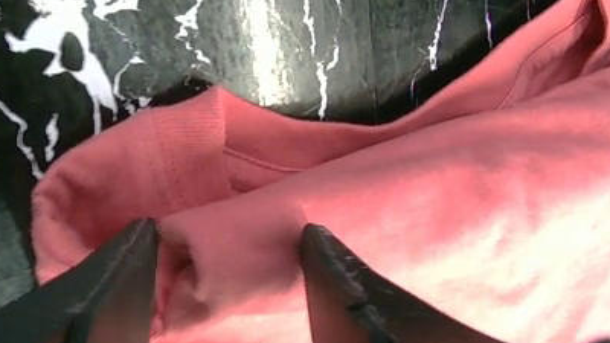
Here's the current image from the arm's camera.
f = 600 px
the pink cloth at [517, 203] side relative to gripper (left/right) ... right
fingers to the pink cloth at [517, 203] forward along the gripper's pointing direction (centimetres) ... 2.5
